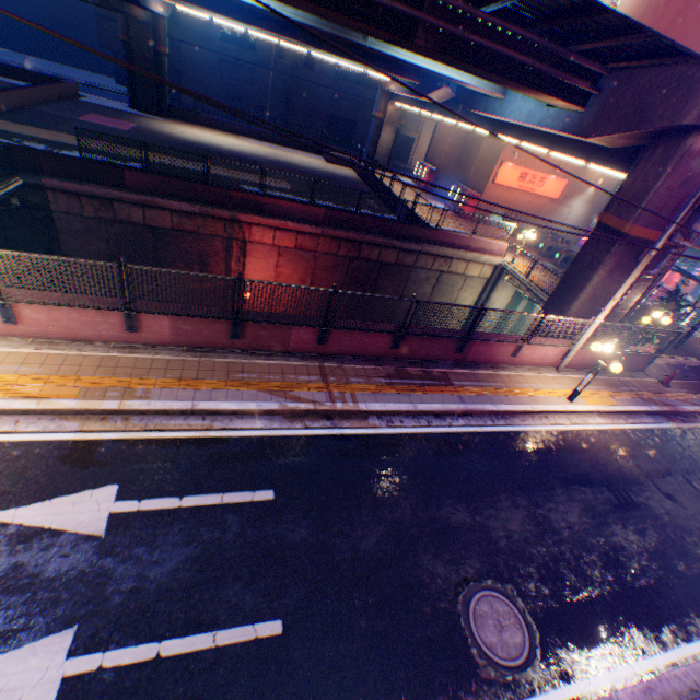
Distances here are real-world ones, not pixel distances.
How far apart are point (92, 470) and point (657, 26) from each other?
16.3 m

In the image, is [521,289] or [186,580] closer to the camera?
[186,580]

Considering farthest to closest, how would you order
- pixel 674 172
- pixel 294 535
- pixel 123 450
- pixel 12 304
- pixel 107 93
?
pixel 107 93 > pixel 674 172 > pixel 12 304 > pixel 123 450 > pixel 294 535

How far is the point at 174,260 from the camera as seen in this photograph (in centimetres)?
1806

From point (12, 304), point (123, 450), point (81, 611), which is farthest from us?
point (12, 304)

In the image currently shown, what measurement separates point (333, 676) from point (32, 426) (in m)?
6.83

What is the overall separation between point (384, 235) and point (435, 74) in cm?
763

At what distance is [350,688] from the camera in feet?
16.0

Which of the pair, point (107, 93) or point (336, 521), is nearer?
point (336, 521)

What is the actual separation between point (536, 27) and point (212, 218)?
14.4m

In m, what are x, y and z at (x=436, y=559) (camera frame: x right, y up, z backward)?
(1.64, -3.96, -6.61)

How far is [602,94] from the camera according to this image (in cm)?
1238

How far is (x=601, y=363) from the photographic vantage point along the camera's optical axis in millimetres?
10727

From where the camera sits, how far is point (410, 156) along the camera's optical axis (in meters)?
48.8

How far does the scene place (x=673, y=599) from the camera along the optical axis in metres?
7.18

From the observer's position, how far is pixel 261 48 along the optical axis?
38.1m

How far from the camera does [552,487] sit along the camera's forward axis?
346 inches

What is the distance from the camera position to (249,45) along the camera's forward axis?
1508 inches

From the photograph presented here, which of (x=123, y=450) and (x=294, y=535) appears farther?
(x=123, y=450)

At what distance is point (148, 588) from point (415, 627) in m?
4.17

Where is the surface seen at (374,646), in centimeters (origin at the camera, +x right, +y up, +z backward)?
(37, -451, -532)

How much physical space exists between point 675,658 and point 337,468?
6920 mm

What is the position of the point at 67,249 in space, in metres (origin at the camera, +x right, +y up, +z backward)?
(-13.44, 4.76, -16.64)
